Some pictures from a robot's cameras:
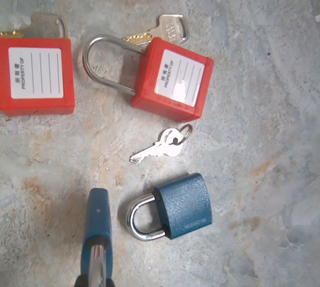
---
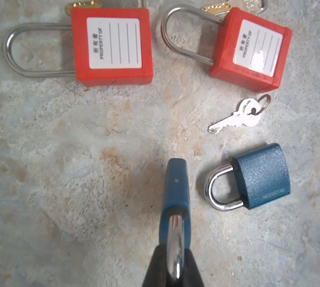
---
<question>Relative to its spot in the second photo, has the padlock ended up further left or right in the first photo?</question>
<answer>left</answer>
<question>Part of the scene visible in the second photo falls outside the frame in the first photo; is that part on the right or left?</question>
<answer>left</answer>
